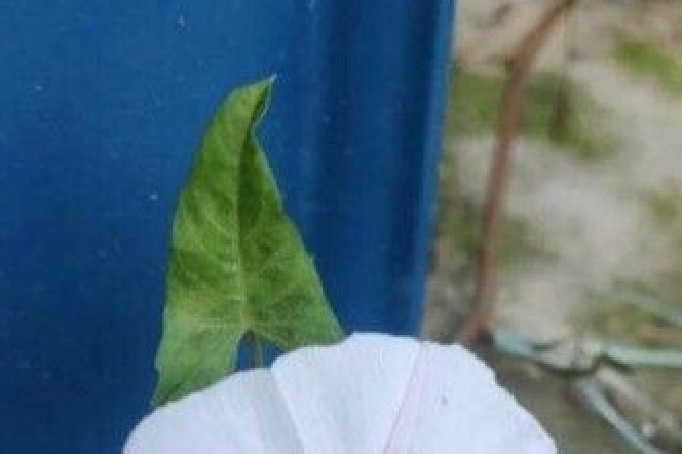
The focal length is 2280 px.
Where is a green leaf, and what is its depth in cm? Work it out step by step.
Position in the image: (237, 257)
Edges: (220, 376), (249, 85)
Apparent size = sqrt((249 - 220)^2 + (376 - 85)^2) = 292 px
Real size: about 4.7 cm
Depth = focal length * real size / apparent size = 2280 * 4.7 / 292 = 36.7 cm
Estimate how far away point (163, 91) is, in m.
0.391
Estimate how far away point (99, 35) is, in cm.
37.5
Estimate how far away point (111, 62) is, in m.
0.379
